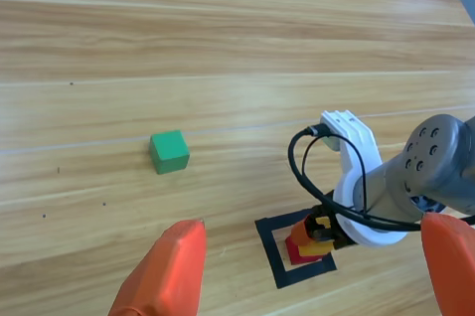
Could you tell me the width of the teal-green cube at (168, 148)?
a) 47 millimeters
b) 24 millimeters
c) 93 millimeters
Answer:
a
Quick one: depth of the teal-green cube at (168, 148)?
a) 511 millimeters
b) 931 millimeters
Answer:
a
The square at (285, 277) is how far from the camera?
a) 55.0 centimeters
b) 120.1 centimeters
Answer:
a
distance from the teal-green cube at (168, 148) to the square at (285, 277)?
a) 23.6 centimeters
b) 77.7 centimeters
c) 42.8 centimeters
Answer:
a
